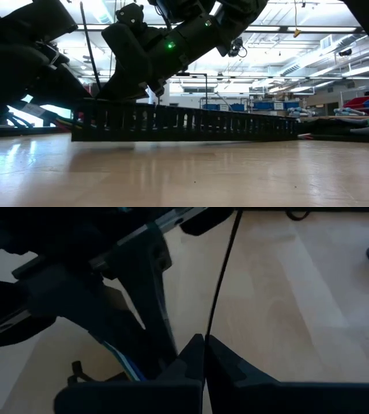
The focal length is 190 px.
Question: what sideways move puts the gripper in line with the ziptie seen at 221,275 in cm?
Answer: right by 3.1

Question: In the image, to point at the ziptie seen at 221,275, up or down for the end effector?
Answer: up

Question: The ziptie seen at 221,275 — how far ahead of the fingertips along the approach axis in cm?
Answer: 12.8

